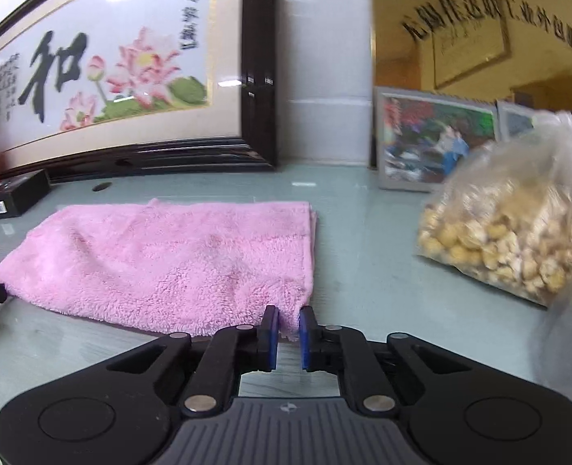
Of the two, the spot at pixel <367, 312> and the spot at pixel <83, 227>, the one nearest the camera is the spot at pixel <367, 312>.
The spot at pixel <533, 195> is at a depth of 171 mm.
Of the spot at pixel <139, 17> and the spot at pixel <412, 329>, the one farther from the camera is the spot at pixel <139, 17>.
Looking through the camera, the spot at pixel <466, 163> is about 218 mm away.
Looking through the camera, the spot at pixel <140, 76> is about 383 mm away.
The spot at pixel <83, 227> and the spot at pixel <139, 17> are 352 mm apart.
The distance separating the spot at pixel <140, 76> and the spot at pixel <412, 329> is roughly 477 mm.
